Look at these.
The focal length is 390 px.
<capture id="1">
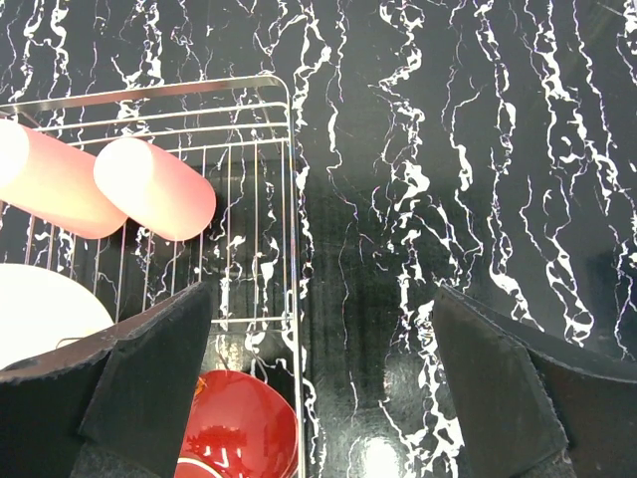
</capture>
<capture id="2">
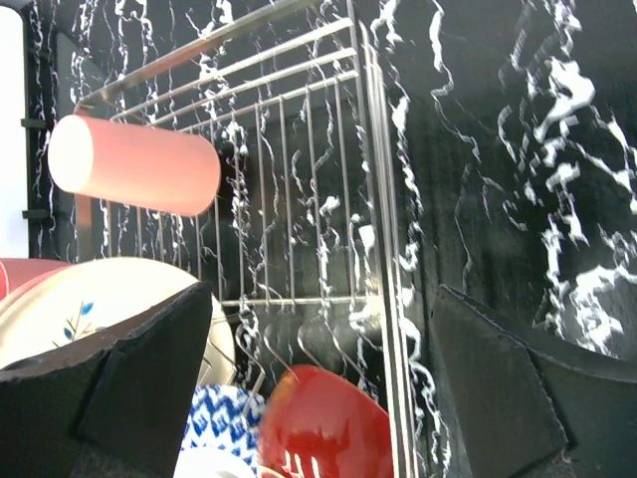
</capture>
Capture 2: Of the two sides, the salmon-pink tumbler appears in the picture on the left.
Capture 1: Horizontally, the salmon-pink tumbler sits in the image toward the left.
